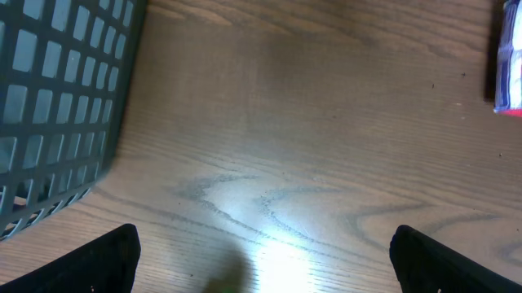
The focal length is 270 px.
In the tool frame, the gray basket located at [69, 37]'s up/down displacement from the approach line is 5.9 centimeters up.
The gripper's remaining advance to be level with the gray basket located at [69, 37] is 15.6 centimeters.
The lateral offset of the gray basket located at [69, 37] from the gripper fingertips is 15.4 centimeters left.
